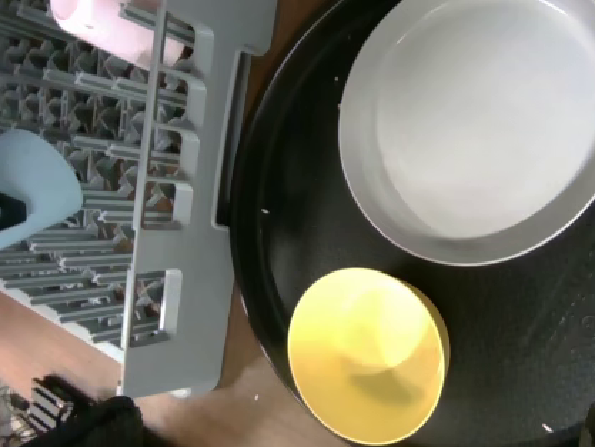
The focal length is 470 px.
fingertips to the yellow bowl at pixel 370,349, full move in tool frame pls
0.8 cm right, 14.5 cm down, 22.4 cm forward
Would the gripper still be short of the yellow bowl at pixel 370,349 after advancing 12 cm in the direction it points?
Yes
